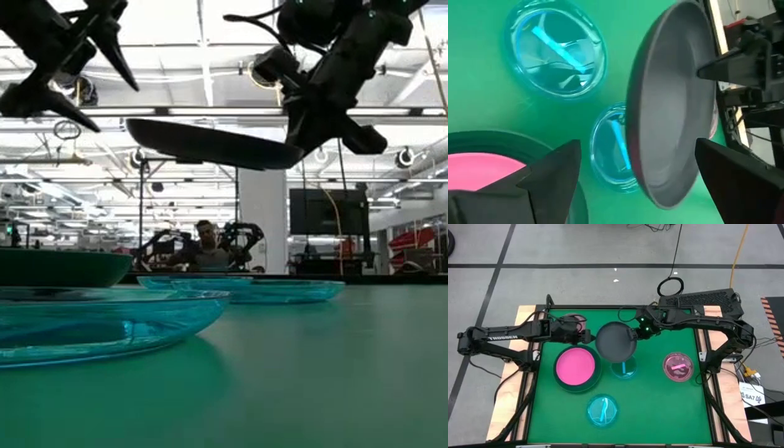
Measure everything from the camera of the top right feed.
What's the horizontal offset of the grey plate at (670,106) from the tool tip in this view? Measure in cm. 5.1 cm right
Forward distance along the gripper's axis, fingertips to the grey plate at (670,106)? Measure in cm. 13.1 cm
